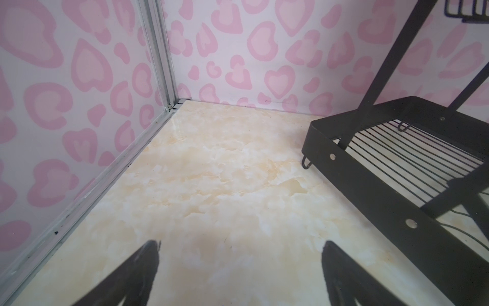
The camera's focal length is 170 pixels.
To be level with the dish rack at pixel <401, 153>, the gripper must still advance twenty-one centimetres.
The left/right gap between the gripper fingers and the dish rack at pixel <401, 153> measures twenty-nine centimetres right.
